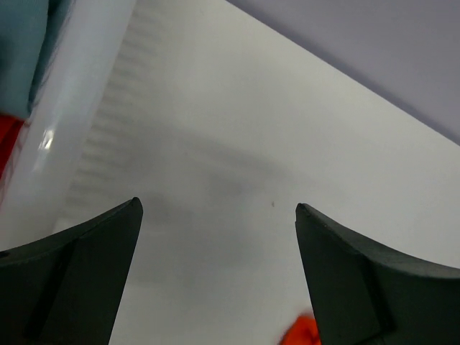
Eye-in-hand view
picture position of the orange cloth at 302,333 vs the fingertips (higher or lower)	lower
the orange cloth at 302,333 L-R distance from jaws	3.1 in to the right
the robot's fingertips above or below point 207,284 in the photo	above
